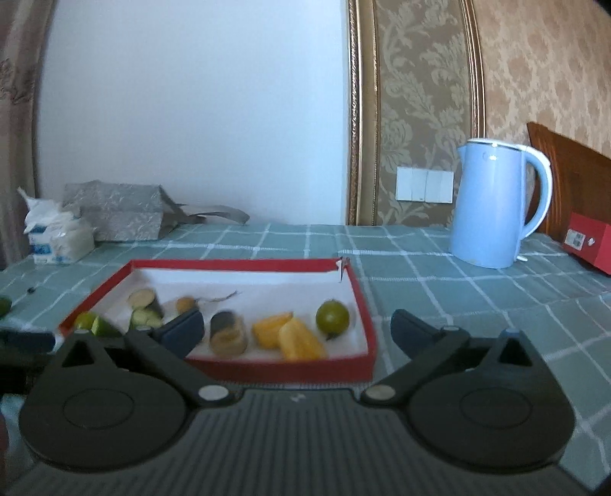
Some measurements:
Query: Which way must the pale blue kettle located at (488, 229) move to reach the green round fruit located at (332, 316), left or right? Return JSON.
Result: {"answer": "left"}
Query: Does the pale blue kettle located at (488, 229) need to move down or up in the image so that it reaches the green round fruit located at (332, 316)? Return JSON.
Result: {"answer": "down"}
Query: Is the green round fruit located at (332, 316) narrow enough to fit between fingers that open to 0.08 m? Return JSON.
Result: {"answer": true}
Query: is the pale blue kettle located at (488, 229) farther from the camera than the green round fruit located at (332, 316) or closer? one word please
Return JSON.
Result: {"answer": "farther"}
